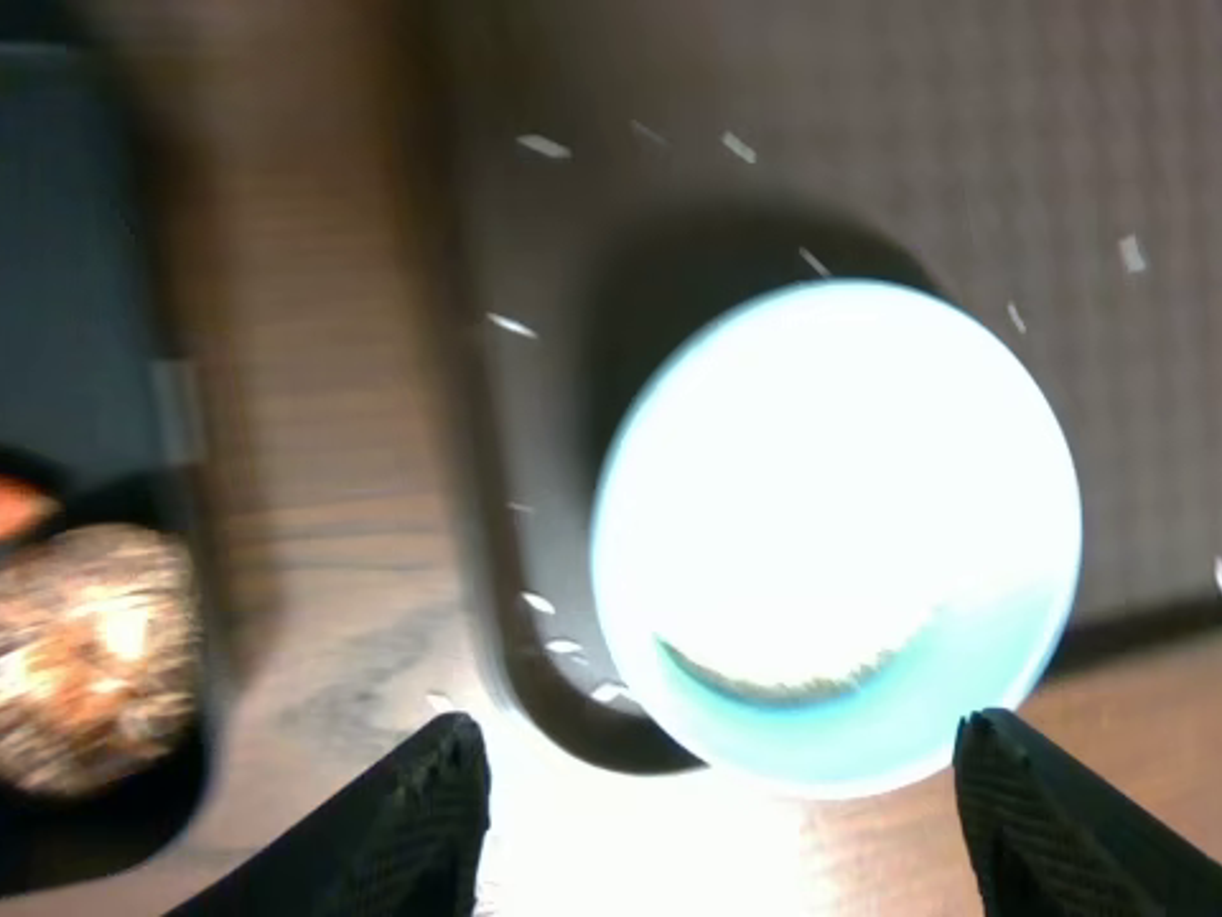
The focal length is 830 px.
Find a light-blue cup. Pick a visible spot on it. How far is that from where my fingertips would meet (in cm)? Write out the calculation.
Where the fingertips would meet: at (715, 752), depth ≈ 9.5 cm
Light-blue cup: at (838, 436), depth ≈ 21.9 cm
Forward = object depth - fingertip depth = 21.9 - 9.5 = 12.4 cm
Right of the fingertips ≈ 3.1 cm
Down from the fingertips ≈ -4.0 cm
Total distance = √(forward² + right² + down²) = √(12.4² + 3.1² + (-4.0)²) = 13.4 cm
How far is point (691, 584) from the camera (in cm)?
21.6
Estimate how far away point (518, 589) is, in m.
0.220
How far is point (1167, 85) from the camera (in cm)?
25.7
